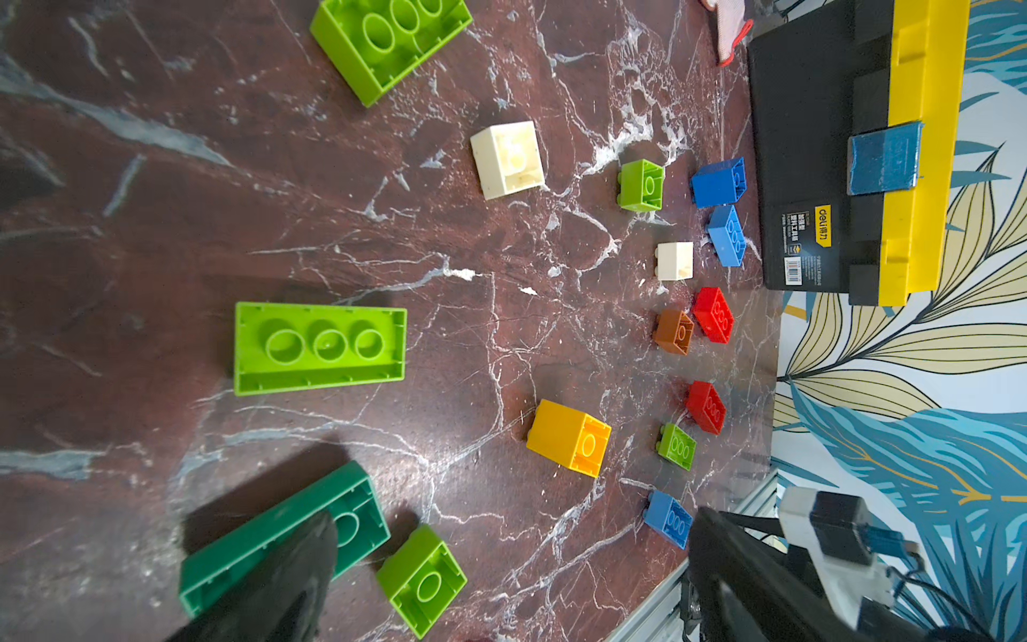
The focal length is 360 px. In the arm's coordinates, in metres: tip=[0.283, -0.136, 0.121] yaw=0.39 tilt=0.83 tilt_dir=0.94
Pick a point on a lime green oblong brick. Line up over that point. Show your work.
Lime green oblong brick: at (422, 578)
Where the gripper would land: (363, 420)
Offset right in the picture ≈ 0.018 m
Offset up in the picture ≈ -0.074 m
Picture right, in the arm's axes = (cos(yaw), sin(yaw)) = (cos(0.39), sin(0.39)) = (0.925, 0.380)
Picture up, in the arm's axes = (-sin(yaw), cos(yaw)) = (-0.380, 0.925)
Move = offset right · picture right + offset up · picture up = 0.018 · (0.925, 0.380) + (-0.074) · (-0.380, 0.925) = (0.045, -0.062) m
New position = tip + move = (0.283, -0.136) + (0.045, -0.062) = (0.328, -0.198) m
Distance to move = √(0.045² + (-0.062)²) = 0.077 m
Lined up before the move (within 0.02 m)? 0.077 ≥ 0.02, so no
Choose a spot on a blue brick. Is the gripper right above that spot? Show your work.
Blue brick: at (718, 181)
Where the gripper would land: (363, 420)
Offset right in the picture ≈ 0.339 m
Offset up in the picture ≈ 0.160 m
Picture right, in the arm's axes = (cos(yaw), sin(yaw)) = (cos(0.39), sin(0.39)) = (0.925, 0.380)
Picture up, in the arm's axes = (-sin(yaw), cos(yaw)) = (-0.380, 0.925)
Move = offset right · picture right + offset up · picture up = 0.339 · (0.925, 0.380) + 0.160 · (-0.380, 0.925) = (0.253, 0.277) m
New position = tip + move = (0.283, -0.136) + (0.253, 0.277) = (0.536, 0.141) m
Distance to move = √(0.253² + 0.277²) = 0.375 m
Lined up (within 0.02 m)? 0.375 ≥ 0.02, so no
